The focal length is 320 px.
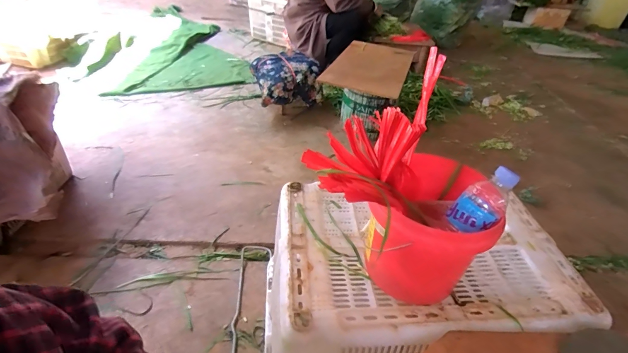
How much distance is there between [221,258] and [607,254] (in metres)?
1.352

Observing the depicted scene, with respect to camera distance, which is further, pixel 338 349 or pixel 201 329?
pixel 201 329

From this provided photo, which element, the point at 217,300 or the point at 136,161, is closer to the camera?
the point at 217,300

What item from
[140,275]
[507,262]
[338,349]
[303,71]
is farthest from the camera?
[303,71]

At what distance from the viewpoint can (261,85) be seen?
1661 mm

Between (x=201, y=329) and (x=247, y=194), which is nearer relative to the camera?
(x=201, y=329)

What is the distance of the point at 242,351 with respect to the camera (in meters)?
0.817

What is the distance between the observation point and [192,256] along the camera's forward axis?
1038 millimetres

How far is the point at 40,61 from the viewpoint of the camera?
2084 millimetres

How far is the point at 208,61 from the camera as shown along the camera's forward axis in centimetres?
234.2

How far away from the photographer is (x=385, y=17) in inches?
87.39

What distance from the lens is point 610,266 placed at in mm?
1111

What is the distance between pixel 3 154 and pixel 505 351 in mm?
1181

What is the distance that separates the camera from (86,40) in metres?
2.292

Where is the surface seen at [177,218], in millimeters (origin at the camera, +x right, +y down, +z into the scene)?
(-485, 150, 1138)

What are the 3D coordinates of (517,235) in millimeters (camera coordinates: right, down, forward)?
(437, 128, 690)

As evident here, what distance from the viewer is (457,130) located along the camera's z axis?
1.743 metres

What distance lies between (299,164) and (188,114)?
0.768 meters

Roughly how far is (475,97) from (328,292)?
6.288ft

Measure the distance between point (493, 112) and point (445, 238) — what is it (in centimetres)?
181.5

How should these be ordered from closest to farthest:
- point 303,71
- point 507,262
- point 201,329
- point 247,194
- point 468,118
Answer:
point 507,262
point 201,329
point 247,194
point 303,71
point 468,118

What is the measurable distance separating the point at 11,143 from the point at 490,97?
2.355 meters

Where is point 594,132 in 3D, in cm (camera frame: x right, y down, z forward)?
(163.4, -25.7, 187.1)
